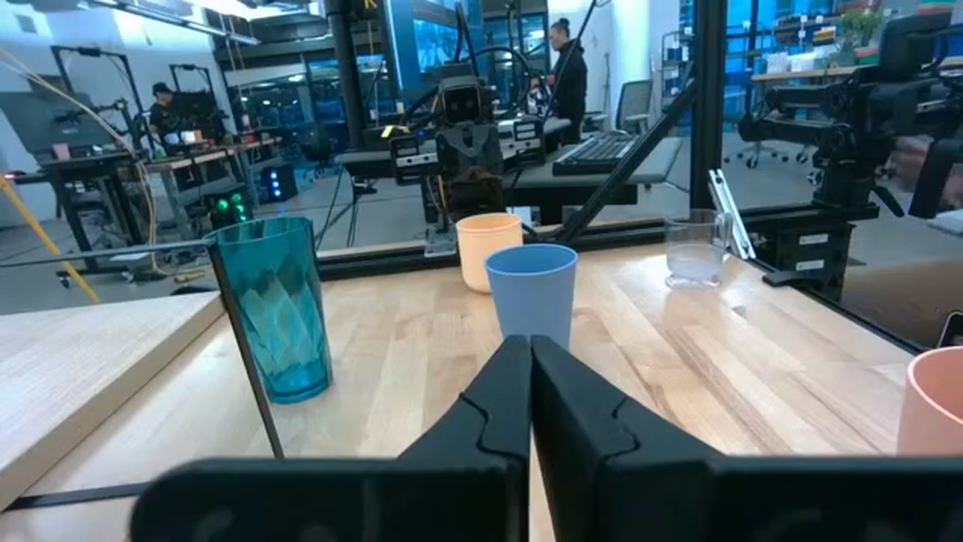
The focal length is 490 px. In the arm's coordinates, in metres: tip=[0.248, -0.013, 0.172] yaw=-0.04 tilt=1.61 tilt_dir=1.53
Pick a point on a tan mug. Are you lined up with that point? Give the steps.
Tan mug: pixel (930, 420)
Spot straight below the gripper: below the image
Error right in the image ≈ 0.157 m
Error up in the image ≈ 0.063 m
Image right, in the arm's axes = (cos(yaw), sin(yaw)) = (cos(-0.04), sin(-0.04)) = (0.999, -0.040)
Image up, in the arm's axes = (-sin(yaw), cos(yaw)) = (0.040, 0.999)
Move = error right × image right + error up × image up = 0.157 × (0.999, -0.040) + 0.063 × (0.040, 0.999) = (0.159, 0.057) m
Goal = tip + move = (0.248, -0.013) + (0.159, 0.057) = (0.407, 0.044) m
Distance to move = √(0.159² + 0.057²) = 0.169 m
Lined up (within 0.02 m)? 0.169 ≥ 0.02, so no
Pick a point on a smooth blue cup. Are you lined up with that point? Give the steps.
Smooth blue cup: pixel (522, 285)
Spot straight below the gripper: below the image
Error right in the image ≈ 0.012 m
Error up in the image ≈ 0.277 m
Image right, in the arm's axes = (cos(yaw), sin(yaw)) = (cos(-0.04), sin(-0.04)) = (0.999, -0.040)
Image up, in the arm's axes = (-sin(yaw), cos(yaw)) = (0.040, 0.999)
Move = error right × image right + error up × image up = 0.012 × (0.999, -0.040) + 0.277 × (0.040, 0.999) = (0.023, 0.276) m
Goal = tip + move = (0.248, -0.013) + (0.023, 0.276) = (0.271, 0.263) m
Distance to move = √(0.023² + 0.276²) = 0.277 m
Lined up (within 0.02 m)? 0.277 ≥ 0.02, so no
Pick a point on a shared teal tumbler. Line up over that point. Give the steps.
Shared teal tumbler: pixel (265, 247)
Spot straight below the gripper: below the image
Error right in the image ≈ -0.191 m
Error up in the image ≈ 0.280 m
Image right, in the arm's axes = (cos(yaw), sin(yaw)) = (cos(-0.04), sin(-0.04)) = (0.999, -0.040)
Image up, in the arm's axes = (-sin(yaw), cos(yaw)) = (0.040, 0.999)
Move = error right × image right + error up × image up = -0.191 × (0.999, -0.040) + 0.280 × (0.040, 0.999) = (-0.180, 0.287) m
Goal = tip + move = (0.248, -0.013) + (-0.180, 0.287) = (0.068, 0.274) m
Distance to move = √((-0.180)² + 0.287²) = 0.339 m
Lined up already (within 0.02 m)? 0.339 ≥ 0.02, so no
